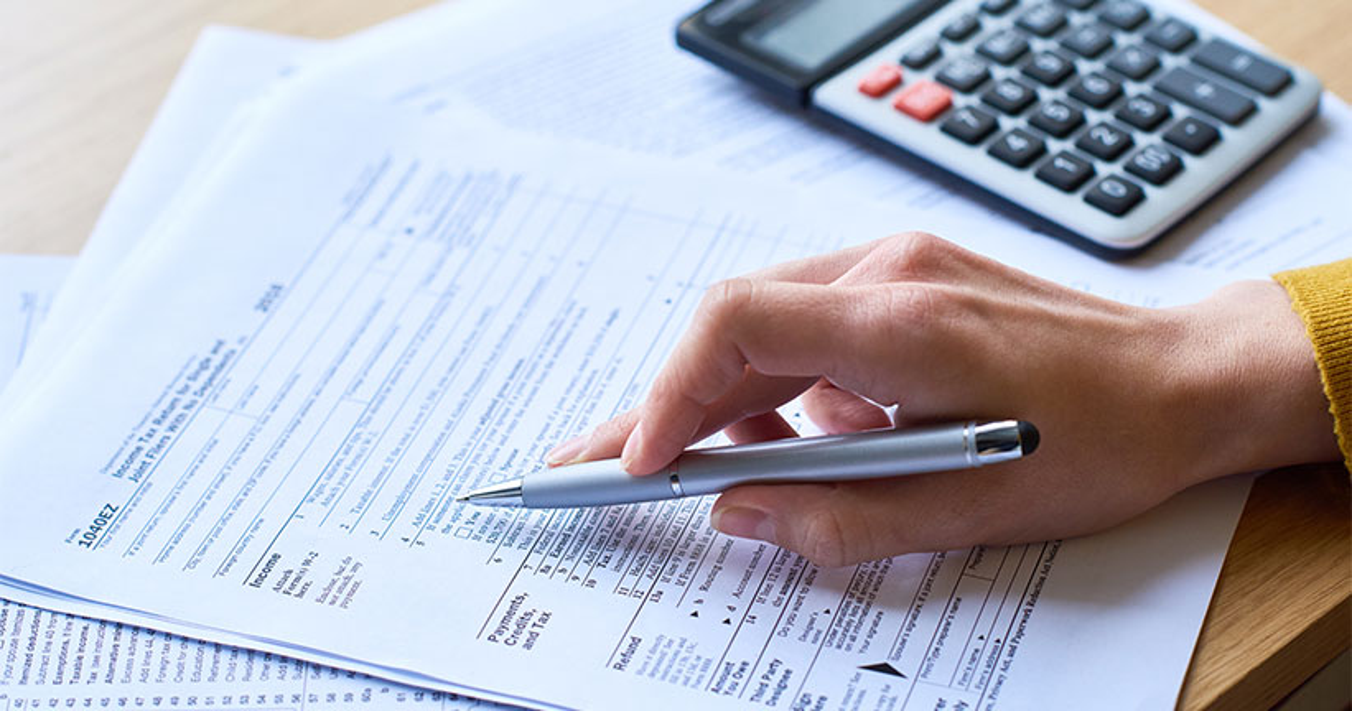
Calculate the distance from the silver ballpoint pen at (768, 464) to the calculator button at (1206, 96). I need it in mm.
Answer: 192 mm
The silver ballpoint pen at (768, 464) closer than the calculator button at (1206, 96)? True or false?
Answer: true
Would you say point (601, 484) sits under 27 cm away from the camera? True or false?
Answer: false
